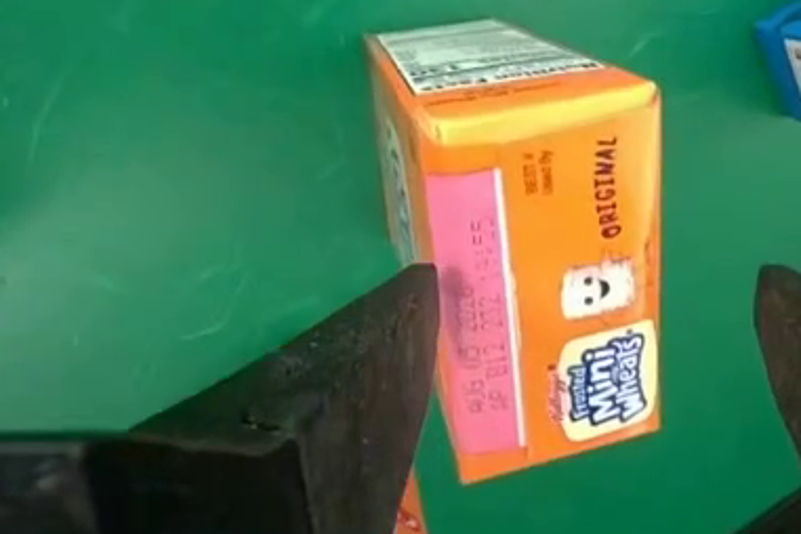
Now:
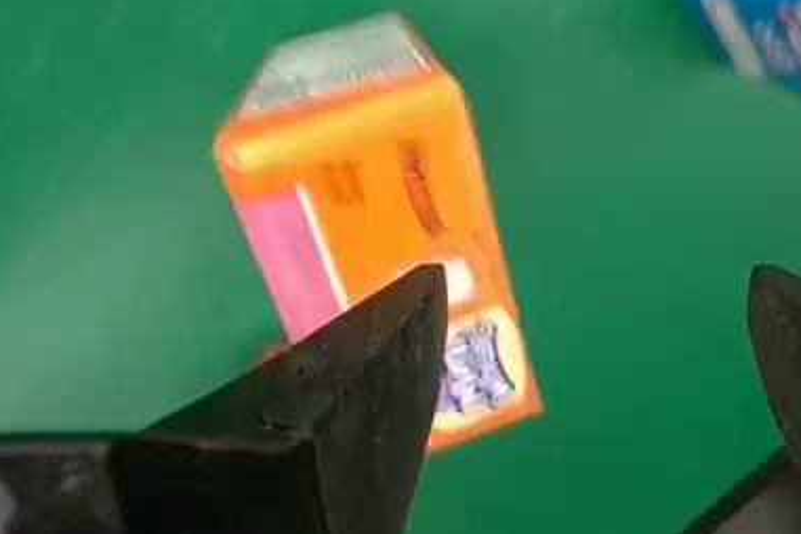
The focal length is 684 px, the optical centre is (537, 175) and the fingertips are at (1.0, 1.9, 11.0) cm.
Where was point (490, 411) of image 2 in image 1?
[620, 424]
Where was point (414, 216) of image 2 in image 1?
[595, 216]
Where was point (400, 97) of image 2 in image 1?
[603, 94]
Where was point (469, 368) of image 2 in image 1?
[612, 381]
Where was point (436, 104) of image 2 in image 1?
[638, 105]
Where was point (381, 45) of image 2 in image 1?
[521, 45]
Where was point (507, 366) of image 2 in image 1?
[644, 382]
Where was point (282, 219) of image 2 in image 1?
[471, 199]
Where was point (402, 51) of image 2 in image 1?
[559, 53]
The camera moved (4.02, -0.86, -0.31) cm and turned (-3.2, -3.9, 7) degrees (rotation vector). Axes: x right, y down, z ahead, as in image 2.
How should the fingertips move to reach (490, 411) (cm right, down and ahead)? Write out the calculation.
Match in image 1: (620, 424)
Lens distortion: small
Without the rotation = (620, 424) rotated by (3.2, 3.9, -7) degrees = (693, 370)
Shift in x = 693 - 490 = 203 px
Pixels from centre = 693 - 537 = 156 px
Depth = (focal length × move right - pixels from centre × move ahead) / shift = (684 × 4.02 - 156 × (-0.31)) / 203 = (2749.68 - (-48.36)) / 203 = 2798.04 / 203 = 13.8 cm
Right of the camera = (x - centre x) × depth / focal length = (490 - 537) × 13.8 / 684 = -0.9 cm
Down from the camera = (y - centre y) × depth / focal length = (411 - 175) × 13.8 / 684 = 4.8 cm
From the fingertips = (right, down, depth) - fingertips = (-0.9, 4.8, 13.8) - (1.0, 1.9, 11.0) = (-1.9, 2.9, 2.8) cm
Would closing now pinch that exact spot? no
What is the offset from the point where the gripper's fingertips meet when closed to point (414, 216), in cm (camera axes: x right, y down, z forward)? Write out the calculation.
Match in image 1: (595, 216)
Lens distortion: small
Without the rotation = (595, 216) rotated by (3.2, 3.9, -7) degrees = (644, 168)
Shift in x = 644 - 414 = 230 px
Pixels from centre = 644 - 537 = 107 px
Depth = (focal length × move right - pixels from centre × move ahead) / shift = (684 × 4.02 - 107 × (-0.31)) / 230 = (2749.68 - (-33.17)) / 230 = 2782.85 / 230 = 12.1 cm
Right of the camera = (x - centre x) × depth / focal length = (414 - 537) × 12.1 / 684 = -2.2 cm
Down from the camera = (y - centre y) × depth / focal length = (216 - 175) × 12.1 / 684 = 0.7 cm
From the fingertips = (right, down, depth) - fingertips = (-2.2, 0.7, 12.1) - (1.0, 1.9, 11.0) = (-3.2, -1.2, 1.1) cm
Would closing now pinch that exact spot? maybe
